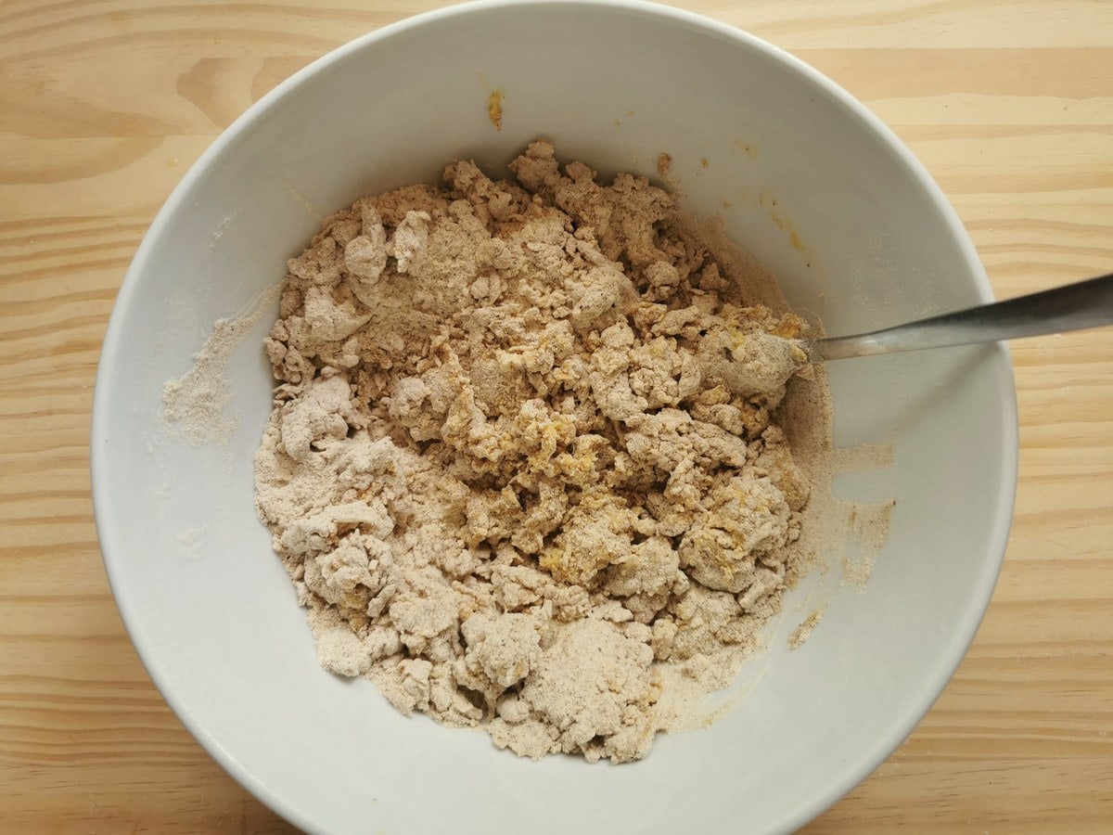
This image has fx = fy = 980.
Operator: how wide the dough crumb is (cm)?
Robot: 14.8 cm
